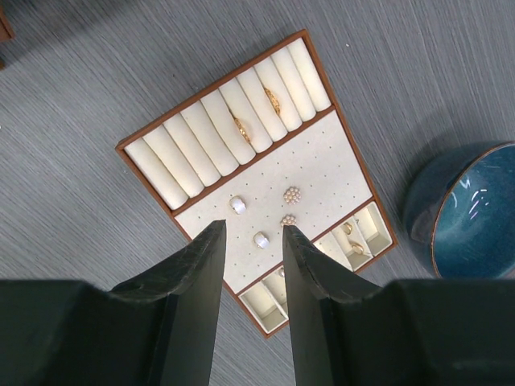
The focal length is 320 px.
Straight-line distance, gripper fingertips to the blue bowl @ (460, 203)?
27.4 cm.
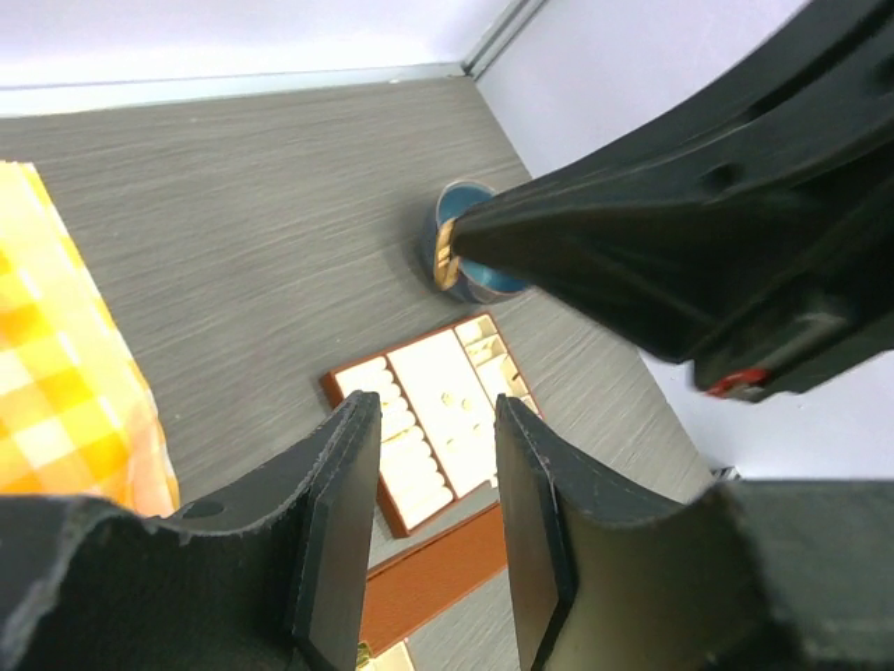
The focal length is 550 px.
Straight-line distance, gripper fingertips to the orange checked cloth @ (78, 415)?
33.0 cm.
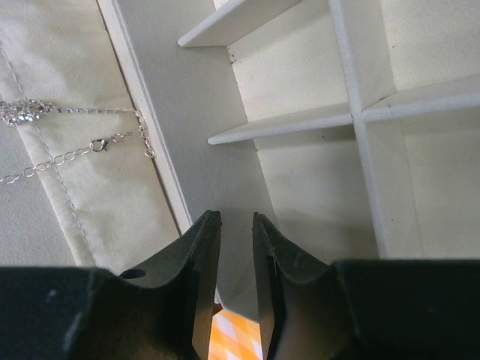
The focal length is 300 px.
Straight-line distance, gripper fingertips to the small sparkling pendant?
10.7 cm.
